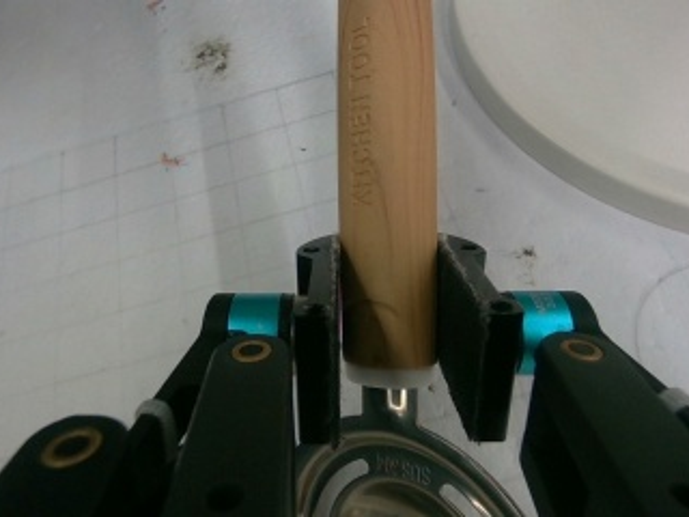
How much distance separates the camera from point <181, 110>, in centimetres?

19.5 centimeters

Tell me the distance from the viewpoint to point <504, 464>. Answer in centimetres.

11.2 centimeters

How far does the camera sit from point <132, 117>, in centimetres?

19.8 centimeters

